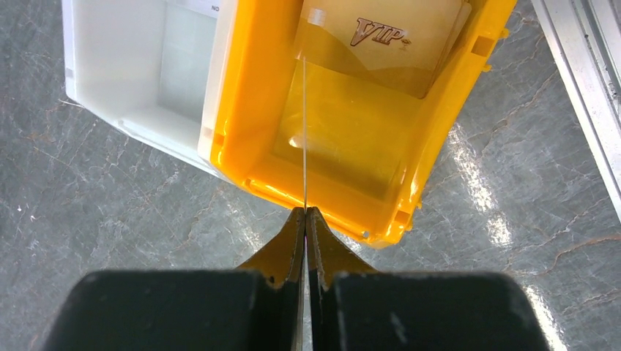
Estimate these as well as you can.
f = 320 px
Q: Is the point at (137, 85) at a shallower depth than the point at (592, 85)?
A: no
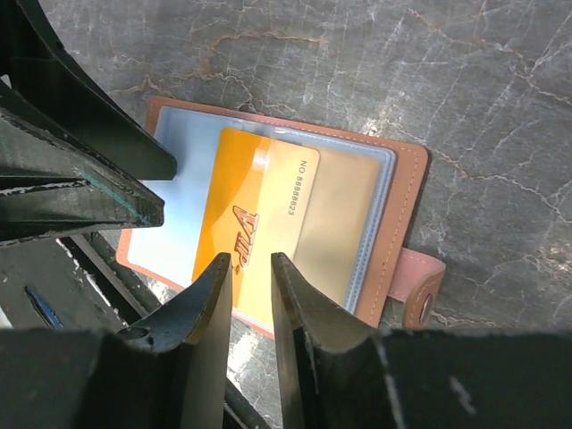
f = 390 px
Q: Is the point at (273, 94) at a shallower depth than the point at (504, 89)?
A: no
